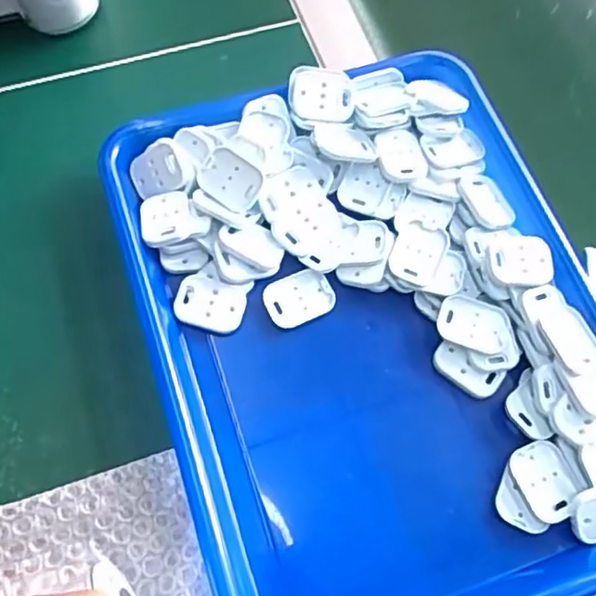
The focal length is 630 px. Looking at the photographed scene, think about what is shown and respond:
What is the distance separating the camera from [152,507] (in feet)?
1.083

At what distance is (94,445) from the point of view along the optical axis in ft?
1.136

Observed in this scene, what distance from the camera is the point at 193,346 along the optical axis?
1.198 feet

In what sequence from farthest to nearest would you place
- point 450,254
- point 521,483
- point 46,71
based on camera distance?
point 46,71 → point 450,254 → point 521,483

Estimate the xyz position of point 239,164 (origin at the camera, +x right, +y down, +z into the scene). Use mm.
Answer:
(-35, -79, 375)

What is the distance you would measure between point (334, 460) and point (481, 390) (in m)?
0.093

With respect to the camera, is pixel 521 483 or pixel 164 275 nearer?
pixel 521 483

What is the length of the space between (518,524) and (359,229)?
0.184 m

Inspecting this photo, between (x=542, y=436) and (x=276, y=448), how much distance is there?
0.145 m

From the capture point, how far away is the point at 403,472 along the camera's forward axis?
1.123 ft

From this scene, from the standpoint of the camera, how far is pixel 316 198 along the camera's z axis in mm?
383

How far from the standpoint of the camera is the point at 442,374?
36.2cm

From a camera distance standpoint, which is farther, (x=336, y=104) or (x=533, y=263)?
(x=336, y=104)

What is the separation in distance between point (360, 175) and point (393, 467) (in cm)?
17.6

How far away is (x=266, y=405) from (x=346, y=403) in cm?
4.5

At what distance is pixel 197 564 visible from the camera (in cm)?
32.0

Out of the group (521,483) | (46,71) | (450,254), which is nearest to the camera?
(521,483)

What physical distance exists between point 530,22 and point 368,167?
146.7 centimetres

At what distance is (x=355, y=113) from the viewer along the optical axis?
400 millimetres

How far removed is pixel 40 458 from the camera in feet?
1.125

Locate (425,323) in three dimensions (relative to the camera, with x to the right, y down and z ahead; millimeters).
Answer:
(75, 15, 372)

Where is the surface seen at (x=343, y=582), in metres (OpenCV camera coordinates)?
(0.023, 0.145, 0.320)

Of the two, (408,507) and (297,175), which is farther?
(297,175)
